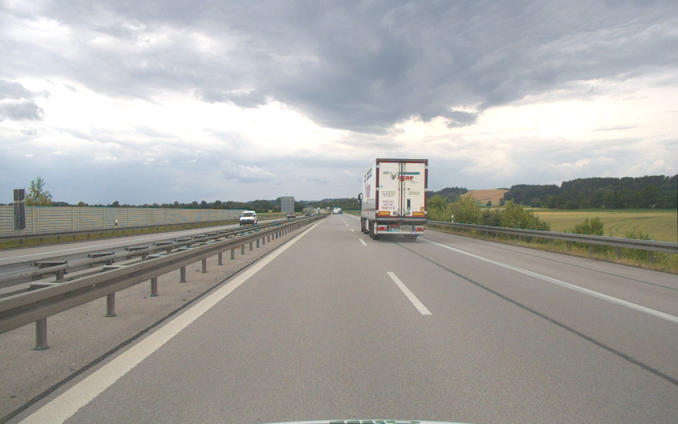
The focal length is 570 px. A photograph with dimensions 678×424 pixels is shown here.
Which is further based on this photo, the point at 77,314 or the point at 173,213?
the point at 173,213

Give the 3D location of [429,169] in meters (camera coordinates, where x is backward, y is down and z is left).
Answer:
(-27.64, -1.80, -4.11)

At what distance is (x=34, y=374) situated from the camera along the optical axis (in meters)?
5.32

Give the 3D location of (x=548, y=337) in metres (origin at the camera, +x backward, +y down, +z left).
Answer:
(-6.98, 1.51, -2.50)

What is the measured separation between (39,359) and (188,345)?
4.90ft

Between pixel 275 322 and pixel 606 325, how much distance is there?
4520 millimetres

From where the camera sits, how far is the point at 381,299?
9831 millimetres

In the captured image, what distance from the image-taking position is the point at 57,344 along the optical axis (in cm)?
655

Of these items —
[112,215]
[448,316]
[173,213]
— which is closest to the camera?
[448,316]

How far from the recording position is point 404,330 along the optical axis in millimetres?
7306

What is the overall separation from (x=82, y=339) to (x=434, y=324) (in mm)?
4430

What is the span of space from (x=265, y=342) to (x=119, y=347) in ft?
5.24

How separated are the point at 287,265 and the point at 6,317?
36.0 feet

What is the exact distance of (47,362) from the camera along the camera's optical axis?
5.72 meters

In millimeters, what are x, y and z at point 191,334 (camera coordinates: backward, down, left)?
(-6995, 1476, 1878)

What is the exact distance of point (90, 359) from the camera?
581 centimetres

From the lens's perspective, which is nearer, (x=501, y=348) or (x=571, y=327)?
(x=501, y=348)

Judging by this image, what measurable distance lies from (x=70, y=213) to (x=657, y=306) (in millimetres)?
39101

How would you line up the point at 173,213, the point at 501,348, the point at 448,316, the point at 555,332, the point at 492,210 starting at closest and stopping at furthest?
the point at 501,348 → the point at 555,332 → the point at 448,316 → the point at 492,210 → the point at 173,213

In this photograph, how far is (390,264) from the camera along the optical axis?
1620cm

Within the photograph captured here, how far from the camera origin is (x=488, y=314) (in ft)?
27.8

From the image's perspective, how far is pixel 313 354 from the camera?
6115 millimetres
